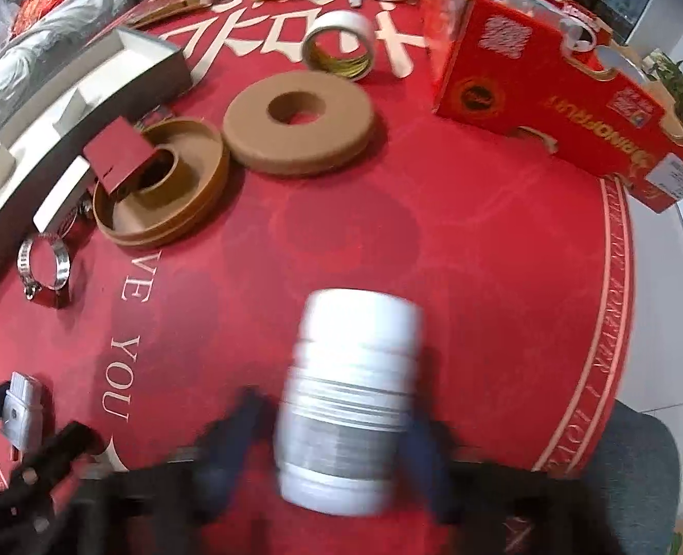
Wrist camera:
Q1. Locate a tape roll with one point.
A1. (341, 45)

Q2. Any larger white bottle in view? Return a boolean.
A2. True

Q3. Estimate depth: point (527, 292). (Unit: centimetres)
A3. 14.1 centimeters.

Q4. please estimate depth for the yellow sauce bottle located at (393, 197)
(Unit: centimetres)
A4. I'd need a view that shows the yellow sauce bottle, and this one doesn't.

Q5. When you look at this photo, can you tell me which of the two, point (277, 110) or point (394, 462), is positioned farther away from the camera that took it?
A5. Point (277, 110).

